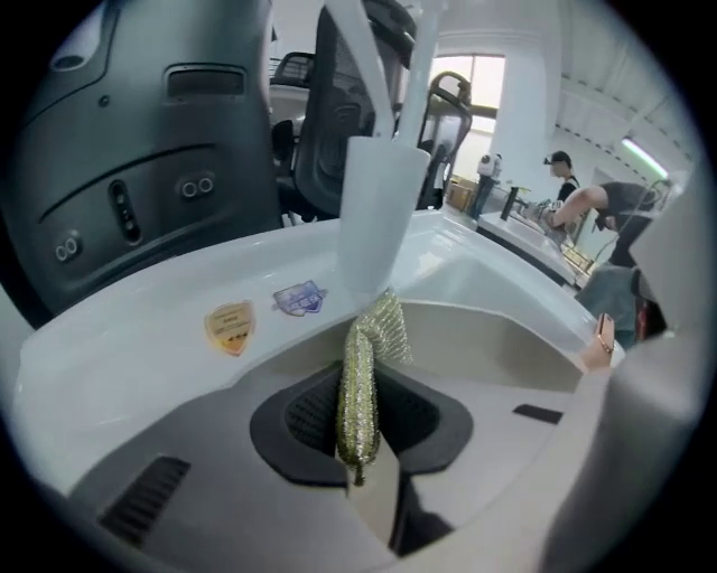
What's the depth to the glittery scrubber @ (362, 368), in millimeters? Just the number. 87
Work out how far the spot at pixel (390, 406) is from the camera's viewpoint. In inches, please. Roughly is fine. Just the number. 3
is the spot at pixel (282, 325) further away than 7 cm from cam yes
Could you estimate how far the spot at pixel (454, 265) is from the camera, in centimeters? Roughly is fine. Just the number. 23
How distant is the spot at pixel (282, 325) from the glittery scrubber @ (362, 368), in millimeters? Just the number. 65
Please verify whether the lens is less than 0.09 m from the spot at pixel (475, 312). no
